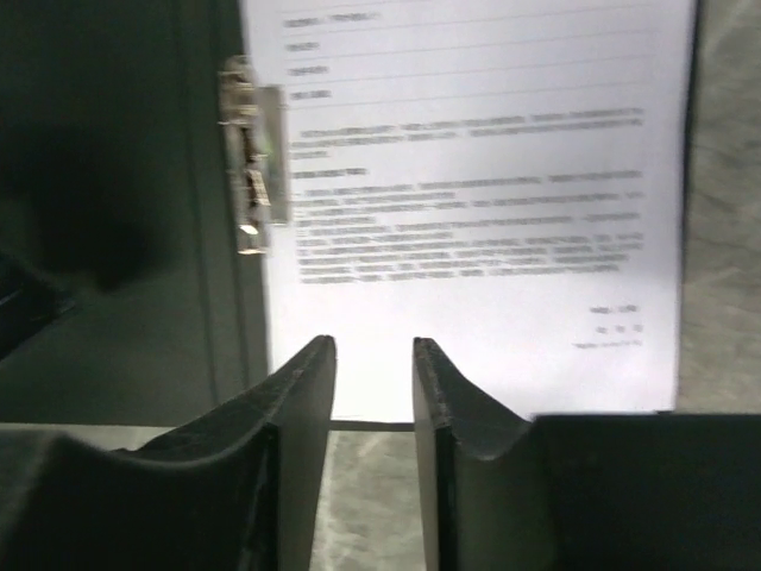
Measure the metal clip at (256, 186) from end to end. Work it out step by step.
Physical span: about 9.4 cm
Opposite edges: (250, 68), (260, 252)
Span in pixels = sqrt((260 - 250)^2 + (252 - 68)^2) = 184 px
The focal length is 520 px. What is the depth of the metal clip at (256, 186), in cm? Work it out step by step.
Distance = focal length * physical span / span in pixels = 520 * 9.4 / 184 = 26.6 cm
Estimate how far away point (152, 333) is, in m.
0.299
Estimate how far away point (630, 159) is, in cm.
25.4
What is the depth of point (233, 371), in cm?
29.9
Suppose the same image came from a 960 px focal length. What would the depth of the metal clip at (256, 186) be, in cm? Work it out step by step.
Distance = focal length * physical span / span in pixels = 960 * 9.4 / 184 = 49.0 cm
